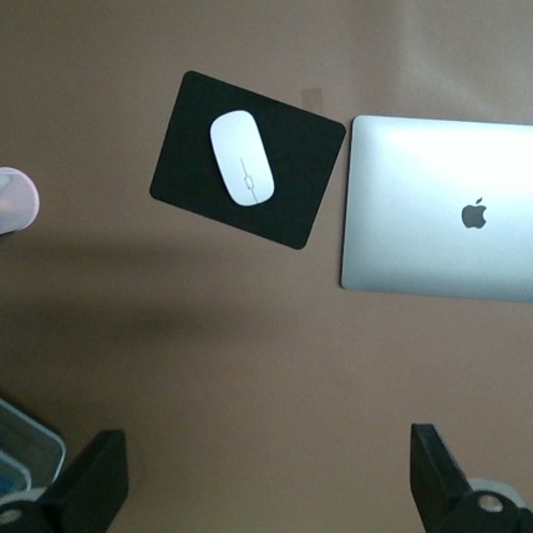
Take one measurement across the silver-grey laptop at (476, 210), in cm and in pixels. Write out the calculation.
True span ≈ 20.8 cm
Endpoints: (471, 296), (482, 124)
Span in pixels = √((482 − 471)² + (296 − 124)²) = 172 px
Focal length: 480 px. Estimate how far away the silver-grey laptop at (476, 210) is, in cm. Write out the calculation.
Depth = focal length × true span ÷ span in pixels = 480 × 20.8 ÷ 172 = 58.0 cm
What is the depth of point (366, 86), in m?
0.567
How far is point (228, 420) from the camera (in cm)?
64.6
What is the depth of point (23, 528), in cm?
9.9
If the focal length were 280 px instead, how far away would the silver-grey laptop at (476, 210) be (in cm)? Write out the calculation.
Depth = focal length × true span ÷ span in pixels = 280 × 20.8 ÷ 172 = 33.9 cm
